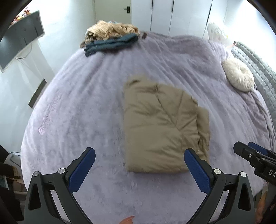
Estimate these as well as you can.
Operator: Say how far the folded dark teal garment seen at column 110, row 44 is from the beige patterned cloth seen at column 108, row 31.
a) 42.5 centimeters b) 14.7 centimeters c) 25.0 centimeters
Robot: c) 25.0 centimeters
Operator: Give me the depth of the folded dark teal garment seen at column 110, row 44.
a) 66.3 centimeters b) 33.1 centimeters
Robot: a) 66.3 centimeters
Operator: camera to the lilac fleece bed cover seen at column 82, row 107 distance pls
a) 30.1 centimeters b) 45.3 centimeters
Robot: b) 45.3 centimeters
